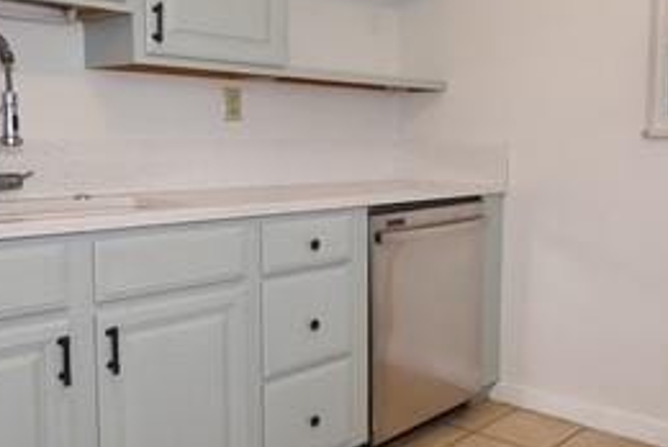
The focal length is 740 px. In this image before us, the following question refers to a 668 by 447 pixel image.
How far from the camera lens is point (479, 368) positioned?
295 cm

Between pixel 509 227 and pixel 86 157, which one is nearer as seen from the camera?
pixel 86 157

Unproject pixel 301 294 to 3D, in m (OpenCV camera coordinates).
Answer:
(-0.08, 0.21, 2.33)

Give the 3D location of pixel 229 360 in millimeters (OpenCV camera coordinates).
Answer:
(-272, 380, 2170)

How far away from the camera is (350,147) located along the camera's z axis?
10.5ft

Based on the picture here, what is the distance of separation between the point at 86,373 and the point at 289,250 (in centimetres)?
65

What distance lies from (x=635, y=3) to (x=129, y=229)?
1836 millimetres

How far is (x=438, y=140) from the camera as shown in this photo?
3172 mm

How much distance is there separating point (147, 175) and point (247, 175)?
40 centimetres

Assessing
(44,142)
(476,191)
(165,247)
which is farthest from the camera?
(476,191)

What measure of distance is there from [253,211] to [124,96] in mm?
716

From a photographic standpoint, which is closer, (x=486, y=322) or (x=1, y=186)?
(x=1, y=186)

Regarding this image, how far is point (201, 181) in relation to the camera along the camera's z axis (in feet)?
9.07

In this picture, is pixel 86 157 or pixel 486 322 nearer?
pixel 86 157

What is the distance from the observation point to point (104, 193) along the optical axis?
2526mm

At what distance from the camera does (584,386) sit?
2788mm

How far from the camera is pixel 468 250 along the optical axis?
9.26ft

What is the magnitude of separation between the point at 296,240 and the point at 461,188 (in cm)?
83

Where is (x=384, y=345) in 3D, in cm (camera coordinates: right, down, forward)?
(19, 42, 257)

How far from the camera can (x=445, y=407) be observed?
9.24 ft

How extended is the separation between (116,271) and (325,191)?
0.97 meters

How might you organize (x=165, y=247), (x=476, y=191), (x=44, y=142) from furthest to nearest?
(x=476, y=191) → (x=44, y=142) → (x=165, y=247)

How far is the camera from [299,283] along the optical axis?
2.32 m
